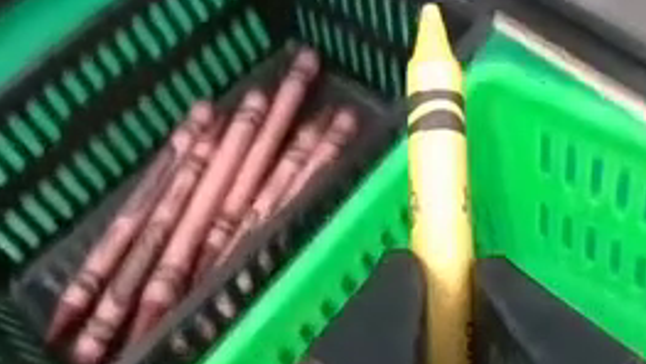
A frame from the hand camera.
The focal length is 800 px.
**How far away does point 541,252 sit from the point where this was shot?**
0.213 metres

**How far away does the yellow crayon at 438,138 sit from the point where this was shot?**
0.111 metres

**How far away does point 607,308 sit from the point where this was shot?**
0.207 metres

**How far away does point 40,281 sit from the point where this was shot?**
0.256 metres

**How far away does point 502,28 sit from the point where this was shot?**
0.275 metres

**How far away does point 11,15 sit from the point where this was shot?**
0.362 metres

